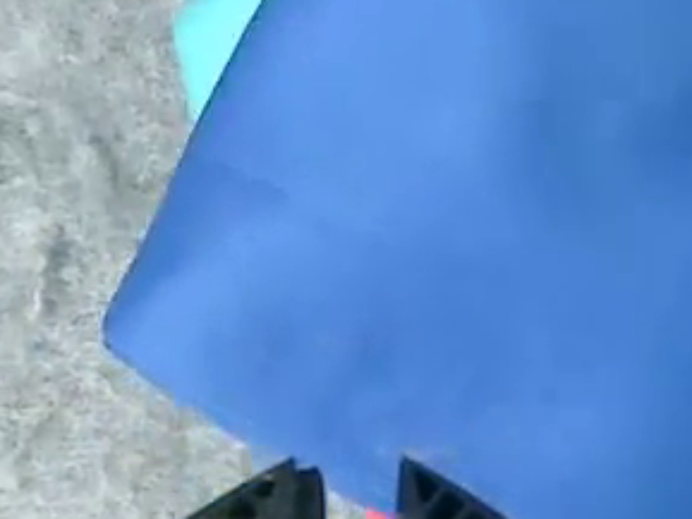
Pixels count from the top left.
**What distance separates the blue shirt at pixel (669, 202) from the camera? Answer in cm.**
about 18.1 cm

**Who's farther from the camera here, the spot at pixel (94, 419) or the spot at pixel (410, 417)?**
the spot at pixel (94, 419)

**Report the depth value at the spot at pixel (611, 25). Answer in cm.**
about 18.0 cm

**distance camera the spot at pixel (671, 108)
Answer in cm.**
about 17.9 cm

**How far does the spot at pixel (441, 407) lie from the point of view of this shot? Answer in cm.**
about 18.6 cm

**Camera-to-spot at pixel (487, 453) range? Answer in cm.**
about 18.6 cm

